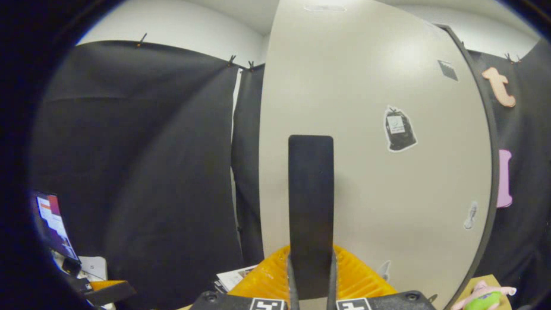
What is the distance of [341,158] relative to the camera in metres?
0.152

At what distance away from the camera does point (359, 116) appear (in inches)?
6.11

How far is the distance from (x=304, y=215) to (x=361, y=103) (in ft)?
0.404

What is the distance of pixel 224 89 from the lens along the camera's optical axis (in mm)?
1079

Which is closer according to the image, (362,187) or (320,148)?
(320,148)

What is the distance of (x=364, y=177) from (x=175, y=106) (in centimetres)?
120.7

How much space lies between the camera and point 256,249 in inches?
39.22

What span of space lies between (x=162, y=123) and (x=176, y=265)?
93.5 cm

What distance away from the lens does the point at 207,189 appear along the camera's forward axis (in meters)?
0.925

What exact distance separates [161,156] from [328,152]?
111.7cm

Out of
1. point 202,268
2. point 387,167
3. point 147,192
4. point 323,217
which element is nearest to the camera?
point 323,217

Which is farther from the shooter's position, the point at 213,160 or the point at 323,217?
the point at 213,160

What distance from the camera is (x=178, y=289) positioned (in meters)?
0.760

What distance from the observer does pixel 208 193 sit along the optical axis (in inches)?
36.28

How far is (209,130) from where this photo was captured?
3.266 ft

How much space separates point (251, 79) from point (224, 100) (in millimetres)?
278

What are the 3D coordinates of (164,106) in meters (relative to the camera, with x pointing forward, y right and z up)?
(1.019, -0.704, 0.359)

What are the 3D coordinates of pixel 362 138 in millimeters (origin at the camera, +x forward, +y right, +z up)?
(150, 73, 17)

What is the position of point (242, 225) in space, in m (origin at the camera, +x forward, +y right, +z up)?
(1.061, -0.214, -0.469)

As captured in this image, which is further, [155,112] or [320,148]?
[155,112]

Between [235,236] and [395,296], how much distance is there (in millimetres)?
1088

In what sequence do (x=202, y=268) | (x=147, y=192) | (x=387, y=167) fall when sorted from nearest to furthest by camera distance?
1. (x=387, y=167)
2. (x=202, y=268)
3. (x=147, y=192)

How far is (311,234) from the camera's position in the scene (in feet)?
0.365
